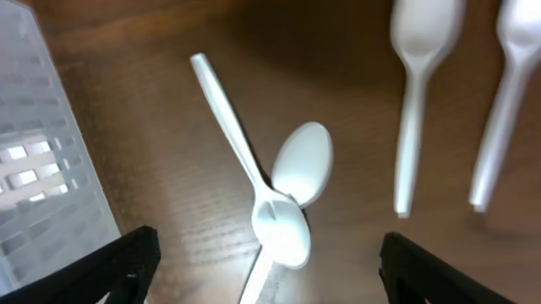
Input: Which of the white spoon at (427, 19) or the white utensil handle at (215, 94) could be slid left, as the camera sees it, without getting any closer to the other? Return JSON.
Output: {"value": "the white utensil handle"}
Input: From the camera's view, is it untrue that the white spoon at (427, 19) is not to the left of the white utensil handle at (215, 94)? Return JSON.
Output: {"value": "no"}
